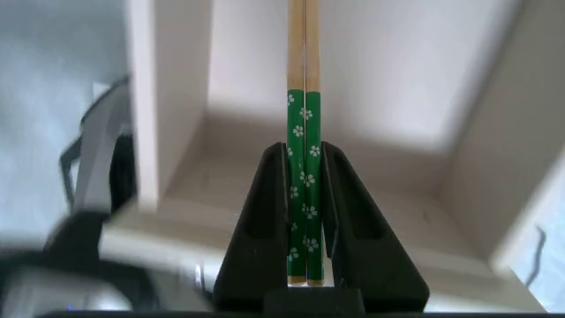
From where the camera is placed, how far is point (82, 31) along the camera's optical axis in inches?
26.29

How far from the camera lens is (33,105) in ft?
2.581

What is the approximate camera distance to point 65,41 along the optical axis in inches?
26.91

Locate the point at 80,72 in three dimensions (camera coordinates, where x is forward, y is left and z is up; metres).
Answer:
(0.713, 0.498, 0.209)

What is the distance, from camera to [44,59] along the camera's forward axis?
708mm

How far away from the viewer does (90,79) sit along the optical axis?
0.718m

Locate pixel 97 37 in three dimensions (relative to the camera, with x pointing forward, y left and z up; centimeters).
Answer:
(66.9, 42.9, 27.9)

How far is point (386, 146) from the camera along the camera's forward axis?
37.9 centimetres

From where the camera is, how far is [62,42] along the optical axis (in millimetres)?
686

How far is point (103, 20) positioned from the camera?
652 mm

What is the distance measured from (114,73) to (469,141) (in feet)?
2.464

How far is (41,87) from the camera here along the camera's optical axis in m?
0.753

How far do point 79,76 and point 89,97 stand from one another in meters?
0.057

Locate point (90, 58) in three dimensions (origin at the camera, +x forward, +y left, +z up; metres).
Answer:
(0.694, 0.461, 0.238)

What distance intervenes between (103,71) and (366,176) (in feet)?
2.216

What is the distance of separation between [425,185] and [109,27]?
28.61 inches
